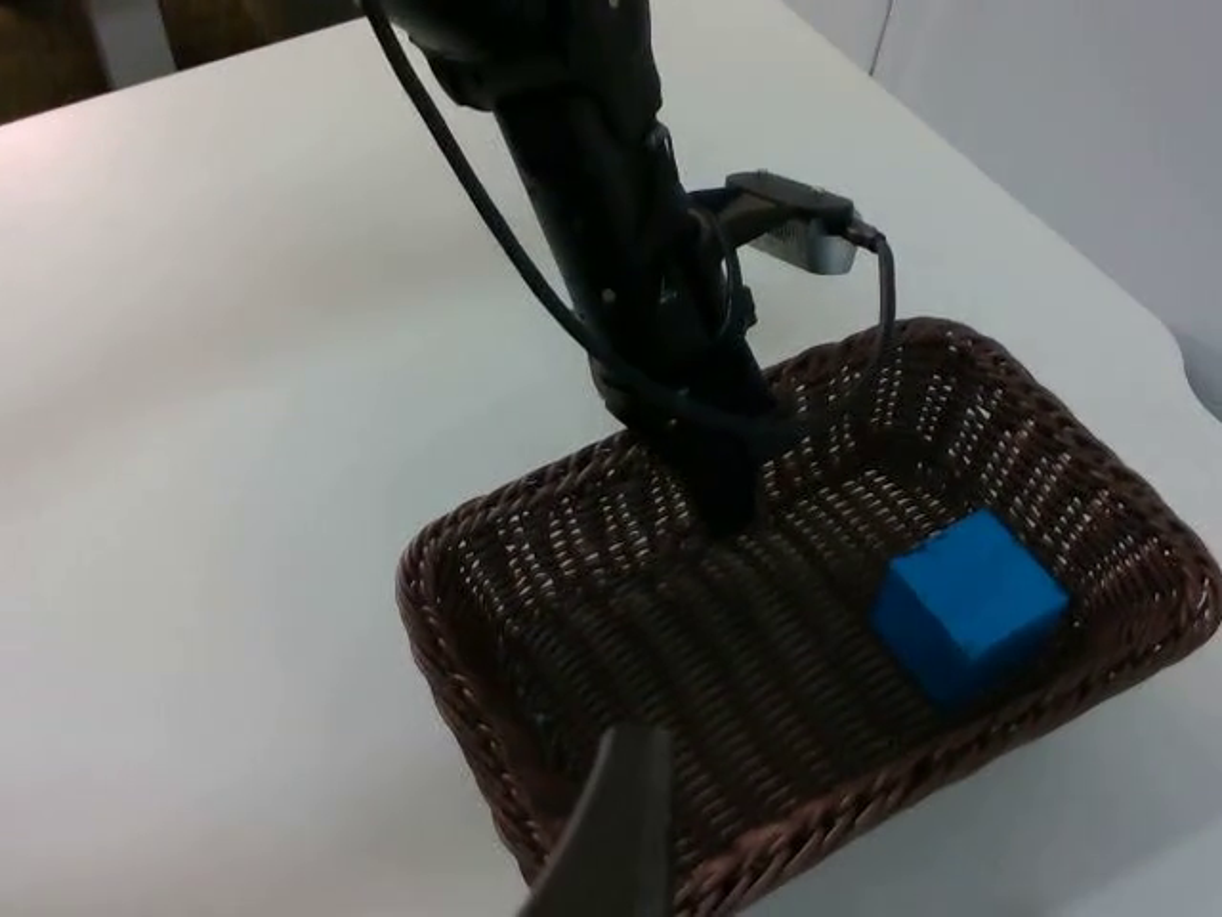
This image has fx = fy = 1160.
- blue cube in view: 1
